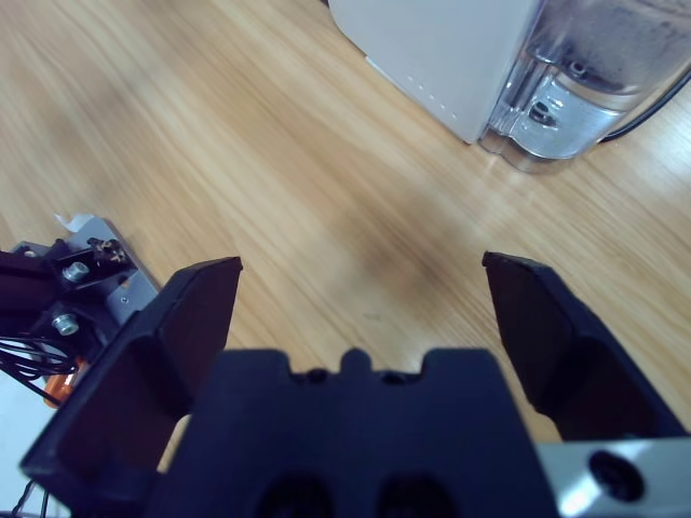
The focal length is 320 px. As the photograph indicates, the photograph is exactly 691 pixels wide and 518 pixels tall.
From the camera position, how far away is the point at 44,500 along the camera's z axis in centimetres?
25.5

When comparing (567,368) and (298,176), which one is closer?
(567,368)

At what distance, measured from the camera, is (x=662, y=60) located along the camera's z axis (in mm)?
132

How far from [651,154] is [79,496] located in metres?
0.356

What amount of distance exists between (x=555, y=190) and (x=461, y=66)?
11.8 centimetres

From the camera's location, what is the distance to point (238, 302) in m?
0.263

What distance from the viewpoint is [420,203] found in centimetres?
25.6

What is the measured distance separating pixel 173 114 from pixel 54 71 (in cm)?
16.9

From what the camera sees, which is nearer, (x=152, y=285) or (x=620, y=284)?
(x=620, y=284)

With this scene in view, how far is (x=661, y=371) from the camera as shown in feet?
0.715

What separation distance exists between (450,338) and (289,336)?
124 millimetres

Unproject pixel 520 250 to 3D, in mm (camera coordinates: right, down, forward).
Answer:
(125, -18, 242)

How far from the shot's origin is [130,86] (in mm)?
310

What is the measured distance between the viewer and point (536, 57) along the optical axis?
0.169m

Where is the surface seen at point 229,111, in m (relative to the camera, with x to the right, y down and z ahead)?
(-0.114, -0.148, 0.291)

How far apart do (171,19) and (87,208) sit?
0.207 m

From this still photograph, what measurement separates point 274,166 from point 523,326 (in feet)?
0.797

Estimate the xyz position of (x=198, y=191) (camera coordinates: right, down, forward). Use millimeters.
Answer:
(-138, -73, 282)

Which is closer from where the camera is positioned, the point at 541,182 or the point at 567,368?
the point at 567,368

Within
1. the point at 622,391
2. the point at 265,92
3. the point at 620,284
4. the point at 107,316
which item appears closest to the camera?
the point at 622,391

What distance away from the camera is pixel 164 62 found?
1.013 feet

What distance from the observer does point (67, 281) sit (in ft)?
0.788

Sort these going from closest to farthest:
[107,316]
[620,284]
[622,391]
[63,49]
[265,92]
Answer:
[622,391], [620,284], [107,316], [265,92], [63,49]
